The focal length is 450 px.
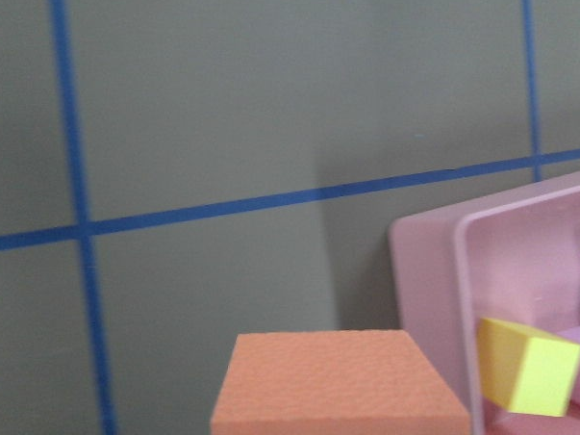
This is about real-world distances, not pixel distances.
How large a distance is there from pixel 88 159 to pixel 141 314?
108 millimetres

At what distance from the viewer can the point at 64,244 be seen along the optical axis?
0.945ft

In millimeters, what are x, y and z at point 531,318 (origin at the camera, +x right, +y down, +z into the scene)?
(206, 86, 378)

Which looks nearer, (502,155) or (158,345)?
(158,345)

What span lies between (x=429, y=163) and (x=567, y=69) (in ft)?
0.52

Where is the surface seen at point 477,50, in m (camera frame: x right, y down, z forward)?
(0.151, -0.134, 0.358)

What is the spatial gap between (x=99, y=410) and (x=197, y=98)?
0.718 feet

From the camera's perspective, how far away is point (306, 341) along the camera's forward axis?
11.1 cm

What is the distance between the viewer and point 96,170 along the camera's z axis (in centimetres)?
29.1

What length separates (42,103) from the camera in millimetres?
282

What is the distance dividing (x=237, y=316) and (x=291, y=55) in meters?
0.19

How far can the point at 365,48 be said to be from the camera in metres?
0.33

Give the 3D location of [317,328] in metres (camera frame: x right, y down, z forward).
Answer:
(0.021, 0.083, 0.333)

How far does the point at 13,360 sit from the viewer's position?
283mm

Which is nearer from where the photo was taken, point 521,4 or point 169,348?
point 169,348

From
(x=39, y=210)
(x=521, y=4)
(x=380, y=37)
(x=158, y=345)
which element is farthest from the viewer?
(x=521, y=4)

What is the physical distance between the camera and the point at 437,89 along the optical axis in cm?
35.1

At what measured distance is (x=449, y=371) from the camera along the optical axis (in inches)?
11.47

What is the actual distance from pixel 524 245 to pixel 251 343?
0.34m

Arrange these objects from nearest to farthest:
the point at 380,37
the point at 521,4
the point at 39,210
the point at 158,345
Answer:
1. the point at 39,210
2. the point at 158,345
3. the point at 380,37
4. the point at 521,4

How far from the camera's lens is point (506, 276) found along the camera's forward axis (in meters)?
0.37

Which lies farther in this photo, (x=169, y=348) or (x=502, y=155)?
(x=502, y=155)

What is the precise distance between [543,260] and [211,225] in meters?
0.28
